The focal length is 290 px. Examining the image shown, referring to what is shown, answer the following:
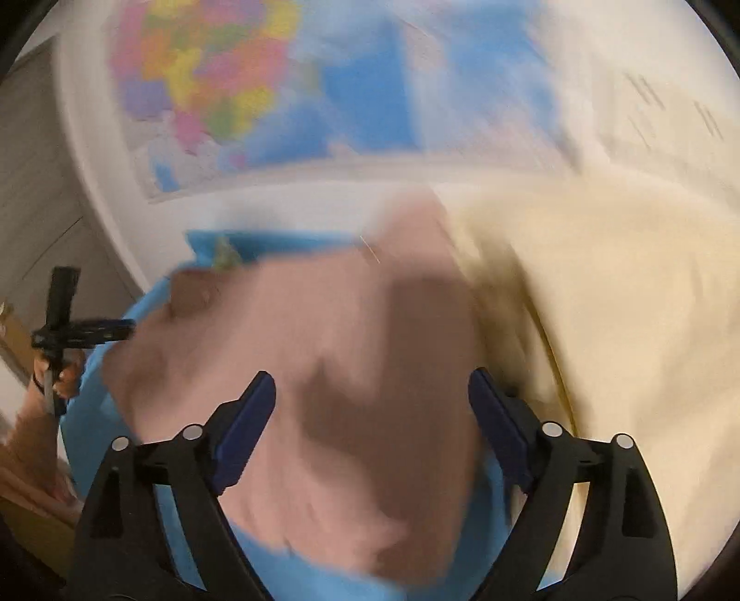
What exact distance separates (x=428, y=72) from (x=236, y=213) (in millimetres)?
365

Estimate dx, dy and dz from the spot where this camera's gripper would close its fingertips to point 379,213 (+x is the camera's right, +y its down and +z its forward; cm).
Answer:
(0.6, -13.5, 18.4)

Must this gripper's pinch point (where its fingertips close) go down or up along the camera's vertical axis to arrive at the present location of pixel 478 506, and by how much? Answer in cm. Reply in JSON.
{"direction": "down", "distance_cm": 11.0}

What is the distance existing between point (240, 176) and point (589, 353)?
44.3 centimetres

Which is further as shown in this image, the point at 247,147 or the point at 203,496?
the point at 247,147

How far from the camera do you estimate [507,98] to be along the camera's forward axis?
17.5cm

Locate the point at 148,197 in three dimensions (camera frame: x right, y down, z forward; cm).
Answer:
(-57.4, -26.7, 53.3)

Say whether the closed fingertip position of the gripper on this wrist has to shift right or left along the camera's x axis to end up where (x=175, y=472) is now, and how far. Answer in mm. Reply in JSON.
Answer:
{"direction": "left", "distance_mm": 53}

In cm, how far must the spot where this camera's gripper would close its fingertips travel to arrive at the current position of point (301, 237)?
30.0

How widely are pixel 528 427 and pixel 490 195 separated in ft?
0.743

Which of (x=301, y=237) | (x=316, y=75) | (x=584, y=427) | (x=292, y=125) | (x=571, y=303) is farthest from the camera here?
(x=301, y=237)

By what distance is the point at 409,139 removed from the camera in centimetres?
24.1

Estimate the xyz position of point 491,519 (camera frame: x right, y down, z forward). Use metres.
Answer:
(0.084, 0.153, 0.146)

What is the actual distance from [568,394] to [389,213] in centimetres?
25.5

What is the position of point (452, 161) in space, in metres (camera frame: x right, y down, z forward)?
(0.074, -0.130, 0.237)

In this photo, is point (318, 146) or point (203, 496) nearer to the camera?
point (203, 496)

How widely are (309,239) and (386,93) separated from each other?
219 mm

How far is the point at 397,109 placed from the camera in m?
0.224

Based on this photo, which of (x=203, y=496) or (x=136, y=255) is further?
(x=136, y=255)

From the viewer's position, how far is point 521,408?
0.262ft

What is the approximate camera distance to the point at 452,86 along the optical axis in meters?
0.189

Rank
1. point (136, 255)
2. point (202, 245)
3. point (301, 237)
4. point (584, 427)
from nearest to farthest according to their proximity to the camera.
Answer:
point (584, 427) < point (301, 237) < point (202, 245) < point (136, 255)

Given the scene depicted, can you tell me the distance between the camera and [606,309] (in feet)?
0.359

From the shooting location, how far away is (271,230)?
1.350 ft

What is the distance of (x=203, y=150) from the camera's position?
13.93 inches

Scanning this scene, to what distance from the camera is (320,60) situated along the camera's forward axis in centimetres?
20.7

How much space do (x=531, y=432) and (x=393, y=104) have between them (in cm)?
27.1
